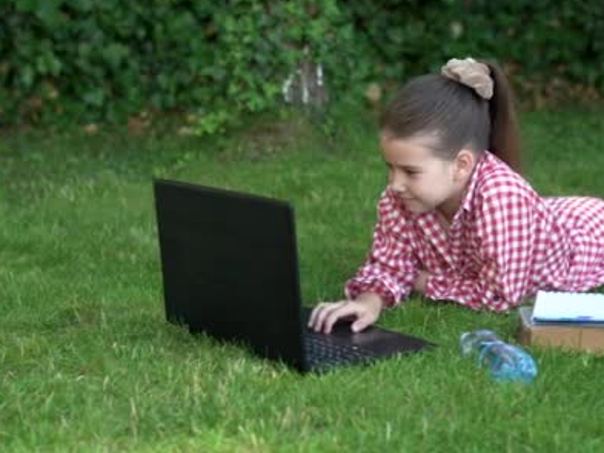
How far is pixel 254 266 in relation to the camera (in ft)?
13.5

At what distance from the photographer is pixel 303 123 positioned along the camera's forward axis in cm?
862

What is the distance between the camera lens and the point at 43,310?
512 centimetres

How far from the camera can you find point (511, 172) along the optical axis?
5.01 metres

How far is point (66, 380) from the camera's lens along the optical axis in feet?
13.7

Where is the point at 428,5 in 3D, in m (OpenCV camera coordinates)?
(0.91, -1.61, 10.30)

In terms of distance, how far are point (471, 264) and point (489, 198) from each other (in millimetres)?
390

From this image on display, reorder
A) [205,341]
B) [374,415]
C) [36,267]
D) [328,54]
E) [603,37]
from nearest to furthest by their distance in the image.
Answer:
[374,415] → [205,341] → [36,267] → [328,54] → [603,37]

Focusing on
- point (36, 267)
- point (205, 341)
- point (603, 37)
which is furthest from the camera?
point (603, 37)

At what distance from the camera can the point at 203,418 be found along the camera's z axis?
12.4 ft

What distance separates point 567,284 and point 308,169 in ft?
9.18

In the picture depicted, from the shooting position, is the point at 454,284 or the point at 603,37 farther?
the point at 603,37

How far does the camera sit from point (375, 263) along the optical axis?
17.2 ft

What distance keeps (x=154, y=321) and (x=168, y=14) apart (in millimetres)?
5052

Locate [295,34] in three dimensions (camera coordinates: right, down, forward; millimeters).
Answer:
(-36, -1131, 8352)

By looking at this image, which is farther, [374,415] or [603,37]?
[603,37]

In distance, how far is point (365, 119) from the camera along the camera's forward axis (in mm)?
9376

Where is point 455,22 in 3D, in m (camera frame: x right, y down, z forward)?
(1.13, -1.50, 10.40)

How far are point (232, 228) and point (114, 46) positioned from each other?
5.64m

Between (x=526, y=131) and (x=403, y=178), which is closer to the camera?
(x=403, y=178)

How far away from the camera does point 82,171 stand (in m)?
8.37

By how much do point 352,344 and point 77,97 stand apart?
222 inches

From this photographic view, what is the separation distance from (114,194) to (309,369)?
138 inches
